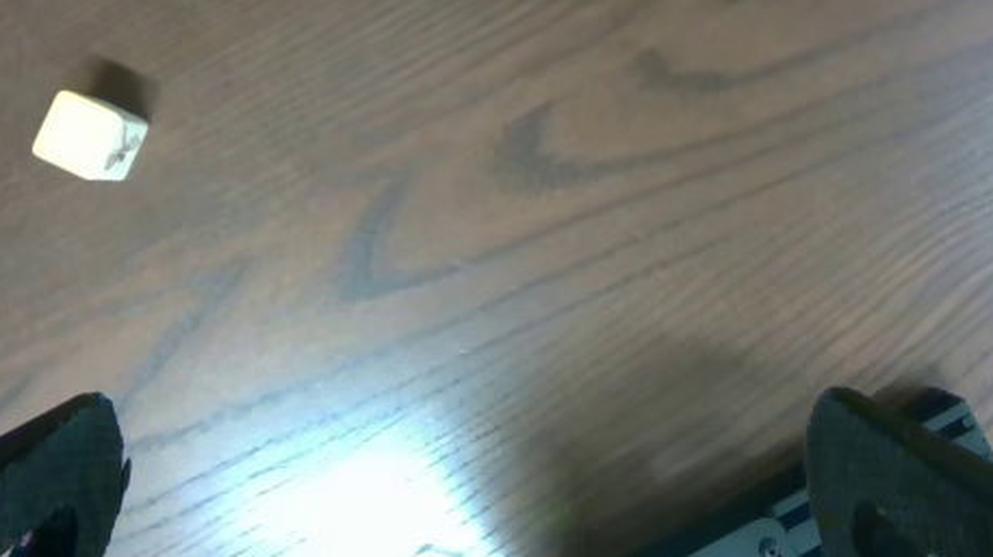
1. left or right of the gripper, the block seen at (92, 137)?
Left.
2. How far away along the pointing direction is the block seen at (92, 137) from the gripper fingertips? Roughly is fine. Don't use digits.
Twenty-one centimetres.
